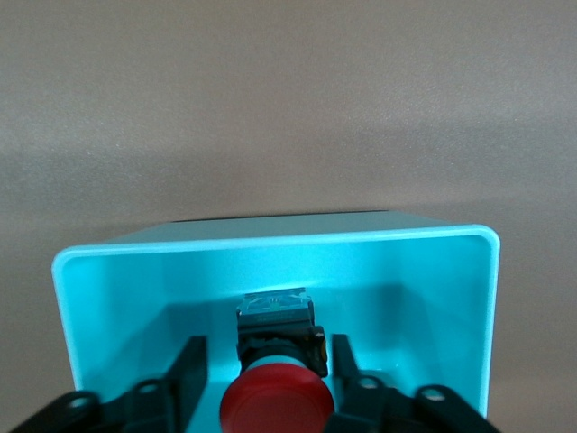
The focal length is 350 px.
### Determine whether point (357, 170) is positioned at a distance of less than 26 centimeters from the camera.
yes

### From the camera, how far is the red button at (275, 400), in cm?
10.8

### Which object has the greater depth, point (279, 353) or point (110, 36)?
point (110, 36)

### In this picture, how far from the camera is point (215, 48), in cm?
16.0

### Give me the range from the camera to point (57, 169). In cm, please.
16.7

### Estimate the real-world distance between the red button at (275, 400) and point (215, 48). In cm, please.
14.8

### How far is point (37, 297) to point (357, 170), in cm?
17.7

